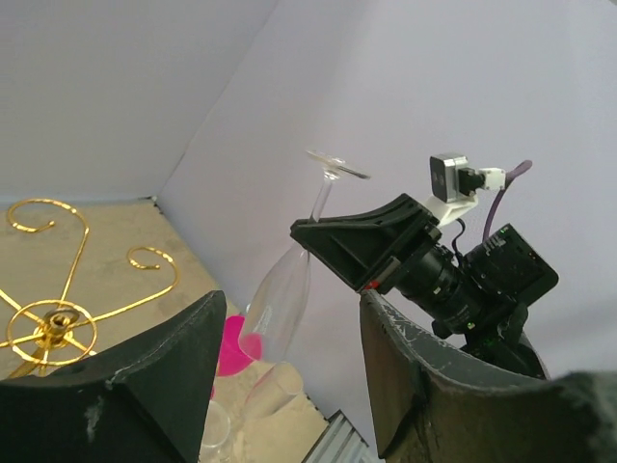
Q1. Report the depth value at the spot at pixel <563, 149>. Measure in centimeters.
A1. It's roughly 65.0 centimeters from the lens.

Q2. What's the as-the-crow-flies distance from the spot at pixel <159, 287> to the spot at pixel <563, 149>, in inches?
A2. Around 32.4 inches.

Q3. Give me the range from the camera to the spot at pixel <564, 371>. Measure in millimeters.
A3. Estimated at 700 millimeters.

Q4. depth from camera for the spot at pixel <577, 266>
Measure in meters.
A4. Around 0.667 meters.

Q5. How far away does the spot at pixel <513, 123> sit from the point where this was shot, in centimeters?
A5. Roughly 67.4 centimeters from the viewpoint.

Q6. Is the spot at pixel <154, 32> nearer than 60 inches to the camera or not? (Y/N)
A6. Y

